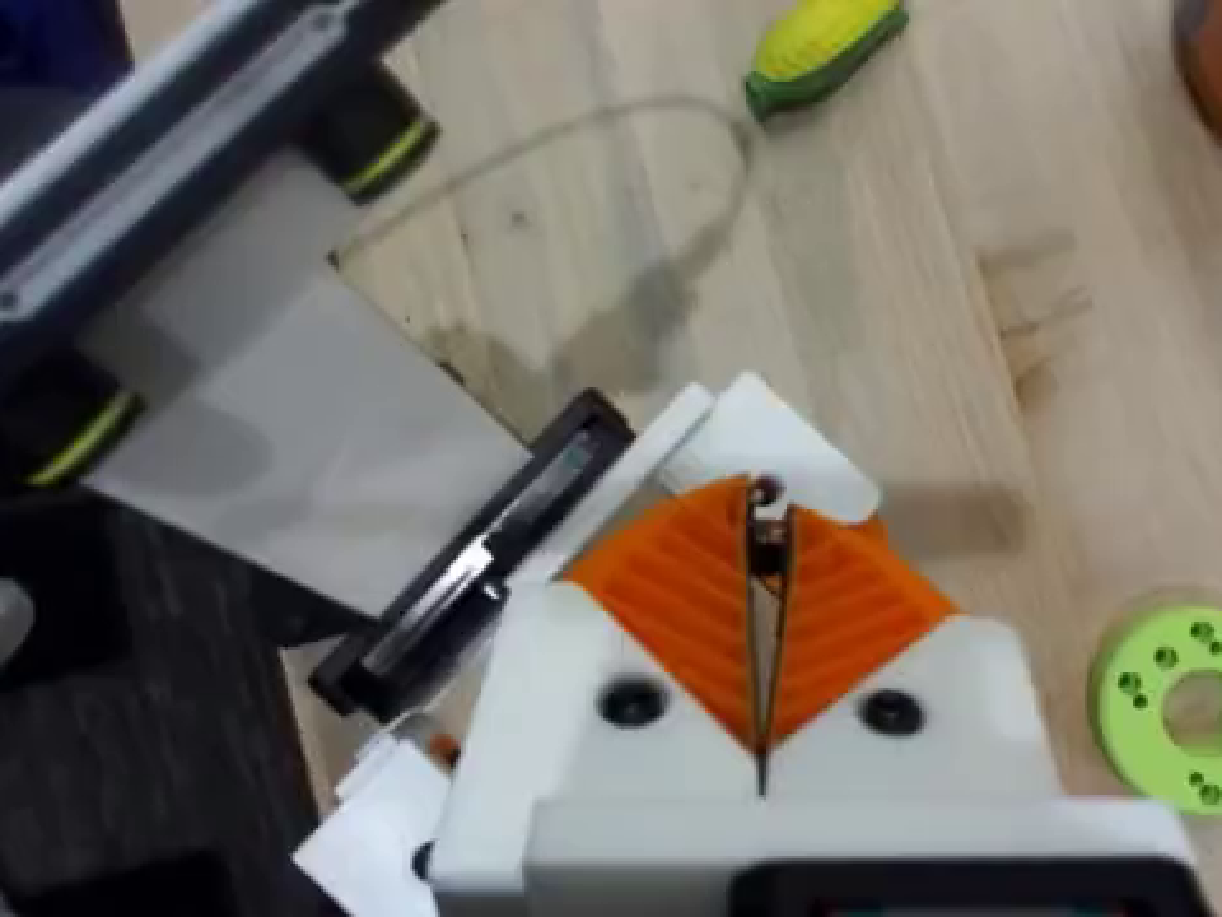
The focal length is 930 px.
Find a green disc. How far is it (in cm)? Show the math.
Position in the image: (1220, 773)
Opposite edges: (1201, 604), (1201, 813)
Size in pixels = 813 - 604 = 209 px
Actual size ≈ 8.9 cm
Depth = focal length × actual size / size in pixels = 930 × 8.9 / 209 = 39.6 cm
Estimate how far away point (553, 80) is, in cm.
43.9
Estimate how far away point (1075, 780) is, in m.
0.42
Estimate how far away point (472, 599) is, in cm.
23.7
